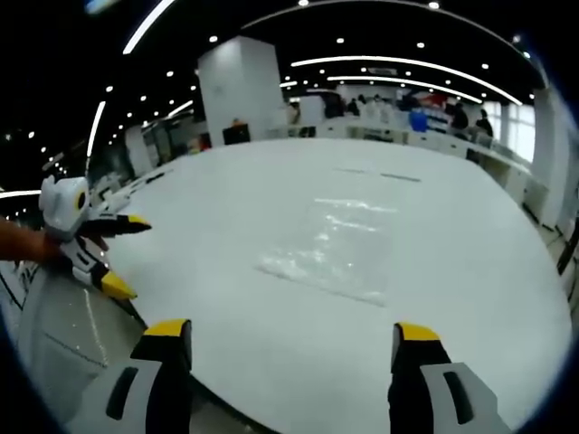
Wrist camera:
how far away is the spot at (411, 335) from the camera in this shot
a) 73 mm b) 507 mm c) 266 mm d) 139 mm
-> a)
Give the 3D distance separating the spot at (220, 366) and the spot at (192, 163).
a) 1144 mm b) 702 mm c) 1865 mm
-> a)
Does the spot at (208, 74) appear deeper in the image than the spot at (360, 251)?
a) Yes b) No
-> a)
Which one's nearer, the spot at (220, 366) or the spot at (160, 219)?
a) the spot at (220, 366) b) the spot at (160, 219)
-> a)
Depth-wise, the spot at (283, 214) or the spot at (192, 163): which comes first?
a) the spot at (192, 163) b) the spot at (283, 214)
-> b)
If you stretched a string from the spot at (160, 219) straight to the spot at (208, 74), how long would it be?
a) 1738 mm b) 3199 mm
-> b)
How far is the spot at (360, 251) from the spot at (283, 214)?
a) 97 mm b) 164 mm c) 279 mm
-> b)
